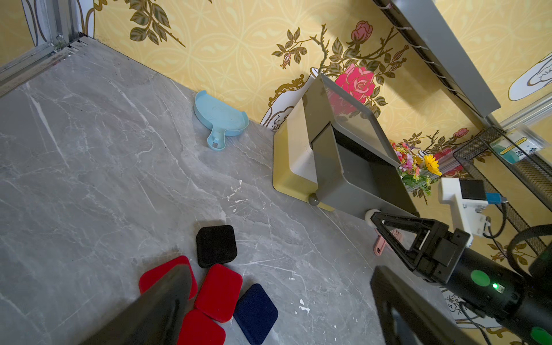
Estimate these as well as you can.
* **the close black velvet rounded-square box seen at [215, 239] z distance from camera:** 31 centimetres
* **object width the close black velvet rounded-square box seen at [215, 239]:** 6 centimetres
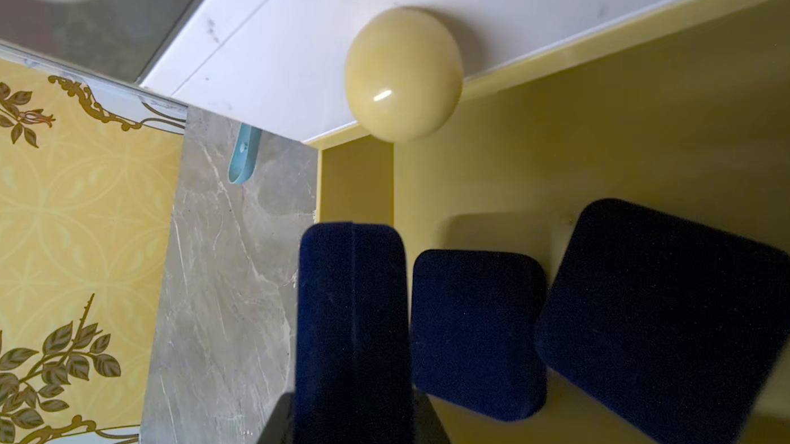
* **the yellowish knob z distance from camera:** 8 centimetres
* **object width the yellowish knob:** 3 centimetres
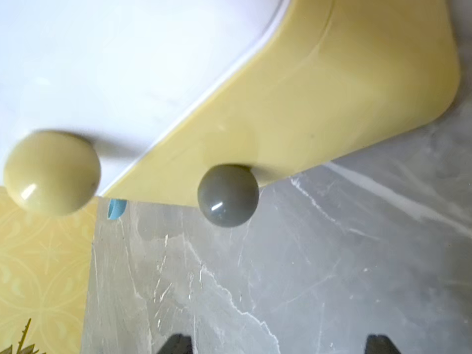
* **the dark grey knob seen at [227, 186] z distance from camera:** 15 centimetres
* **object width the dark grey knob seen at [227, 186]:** 3 centimetres
